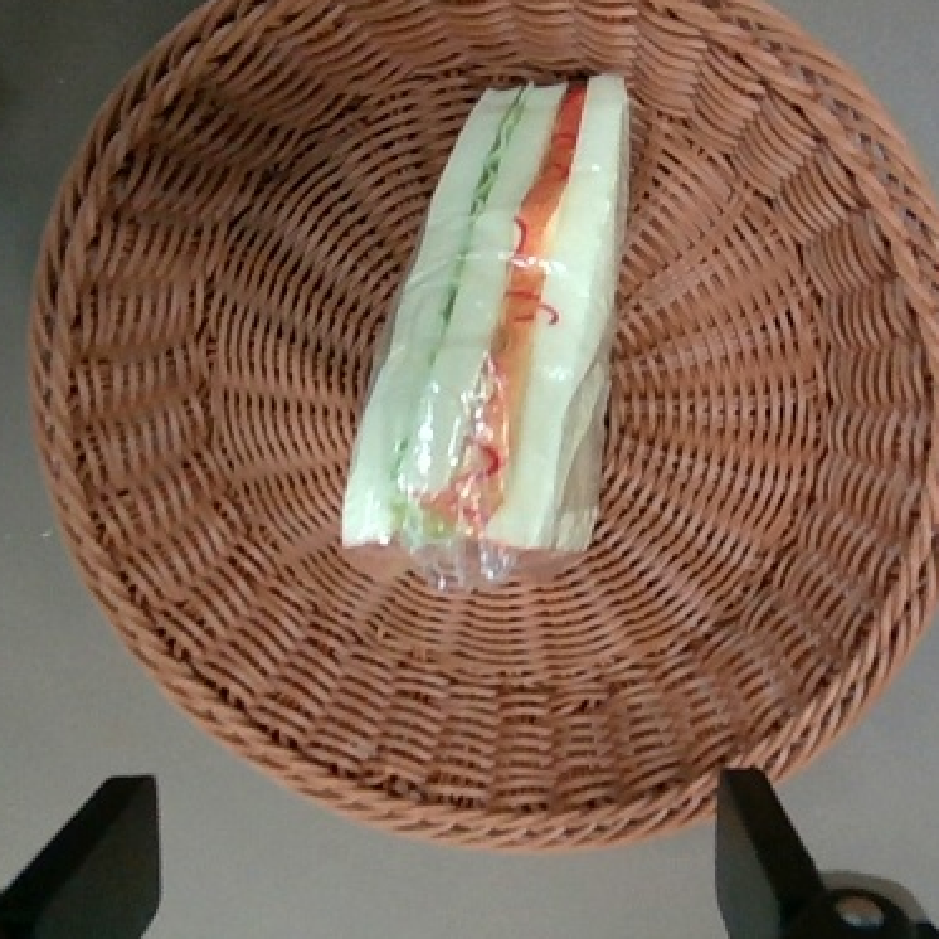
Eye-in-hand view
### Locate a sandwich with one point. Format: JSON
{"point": [492, 323]}

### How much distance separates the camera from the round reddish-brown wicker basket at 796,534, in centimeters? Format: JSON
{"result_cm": 33.7}

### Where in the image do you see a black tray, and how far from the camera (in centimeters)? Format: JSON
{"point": null, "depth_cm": null}

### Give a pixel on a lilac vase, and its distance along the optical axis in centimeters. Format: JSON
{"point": null, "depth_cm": null}

